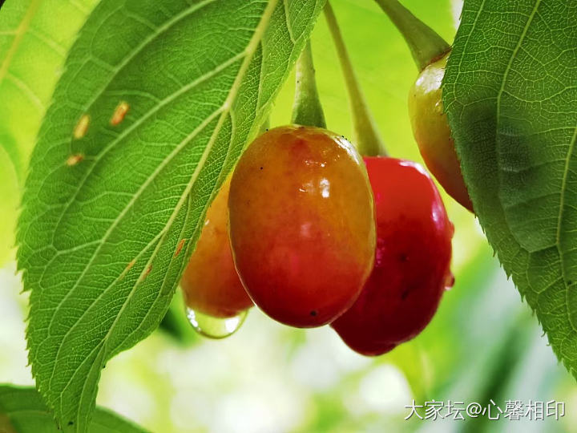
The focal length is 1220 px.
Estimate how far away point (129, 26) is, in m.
0.078
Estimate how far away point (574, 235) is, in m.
0.084
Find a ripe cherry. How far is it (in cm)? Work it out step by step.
Pixel: (302, 224)
Opposite edges: (296, 126), (308, 326)
Size in the image = sqrt((308 - 296)^2 + (326 - 126)^2) = 200 px
Real size ≈ 1.4 cm
Depth = focal length * real size / size in the image = 1220 * 1.4 / 200 = 8.5 cm
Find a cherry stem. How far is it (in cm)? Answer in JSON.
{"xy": [307, 93], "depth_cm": 9.2}
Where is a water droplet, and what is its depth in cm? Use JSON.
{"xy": [215, 324], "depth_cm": 10.0}
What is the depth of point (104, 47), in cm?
7.7
